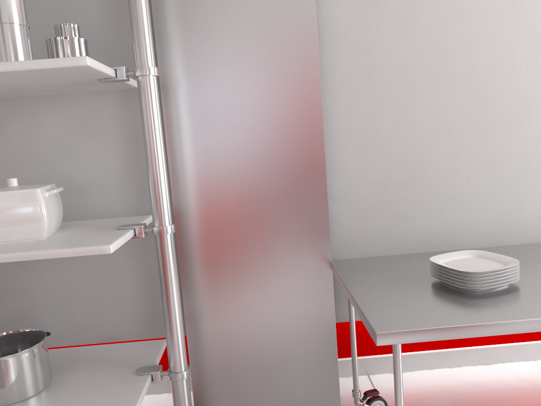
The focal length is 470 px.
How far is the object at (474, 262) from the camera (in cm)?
147.7
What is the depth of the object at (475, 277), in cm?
148.1
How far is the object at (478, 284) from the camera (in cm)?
148.4
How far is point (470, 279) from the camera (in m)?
1.472
